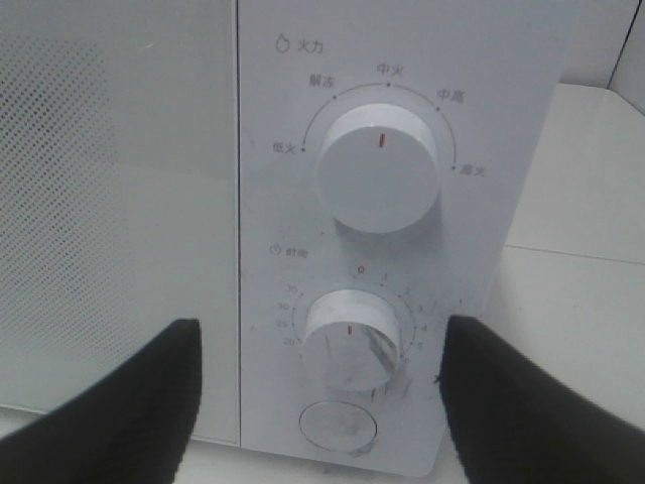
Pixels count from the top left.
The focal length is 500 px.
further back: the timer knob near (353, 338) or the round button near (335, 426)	round button
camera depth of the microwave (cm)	17.0
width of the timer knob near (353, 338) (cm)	3.5
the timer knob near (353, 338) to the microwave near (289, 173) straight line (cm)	6.4
